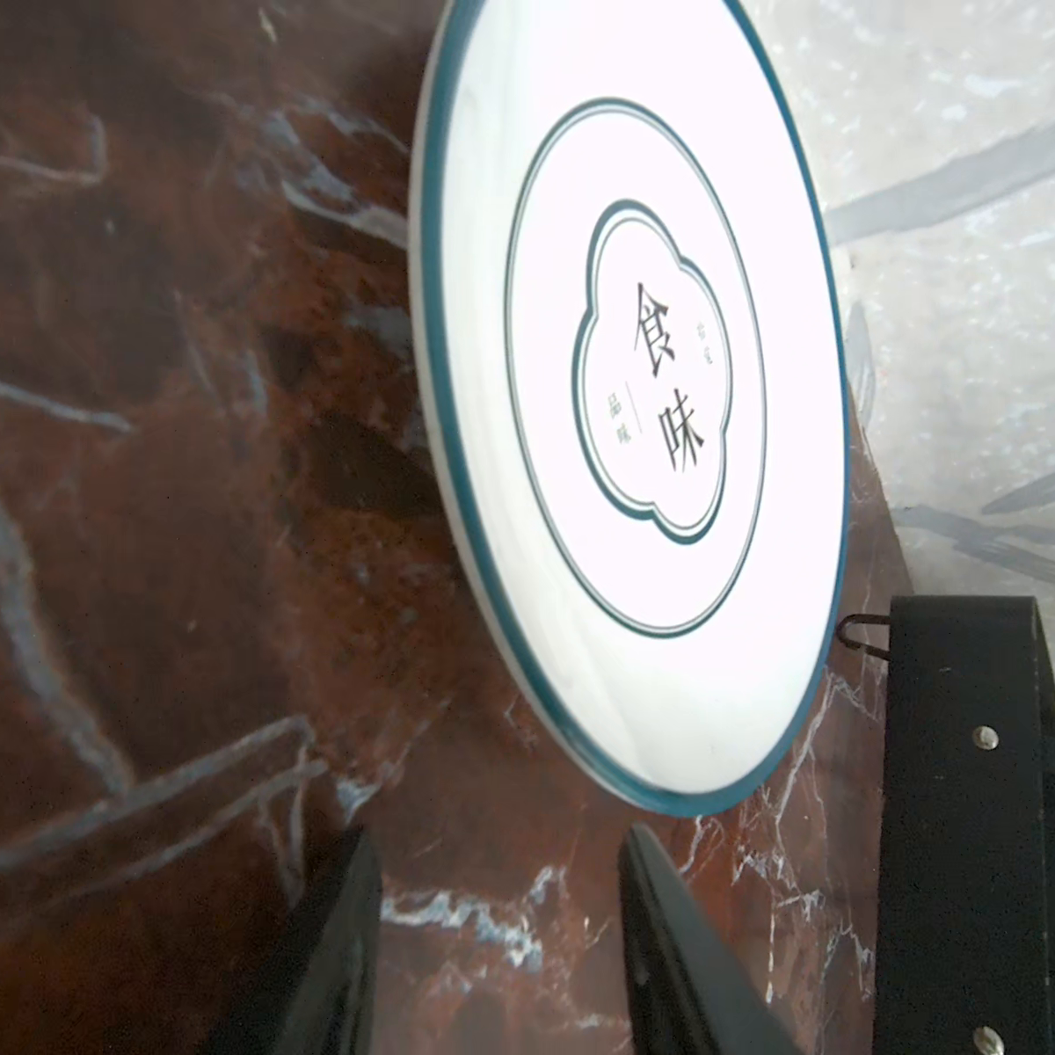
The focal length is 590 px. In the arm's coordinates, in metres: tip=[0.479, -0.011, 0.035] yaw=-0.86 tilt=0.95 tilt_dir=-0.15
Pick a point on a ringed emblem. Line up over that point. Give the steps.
Ringed emblem: at (627, 367)
Going straight down, the gripper lands at: (426, 824)
Offset right in the image ≈ 0.059 m
Offset up in the image ≈ 0.094 m
Image right, in the arm's axes = (cos(yaw), sin(yaw)) = (cos(-0.86), sin(-0.86)) = (0.652, -0.758)
Image up, in the arm's axes = (-sin(yaw), cos(yaw)) = (0.758, 0.652)
Move = offset right × image right + offset up × image up = 0.059 × (0.652, -0.758) + 0.094 × (0.758, 0.652) = (0.110, 0.017) m
New position = tip + move = (0.479, -0.011) + (0.110, 0.017) = (0.589, 0.006) m
Length of the move = √(0.110² + 0.017²) = 0.111 m
Lined up before the move (within 0.02 m)? 0.111 ≥ 0.02, so no
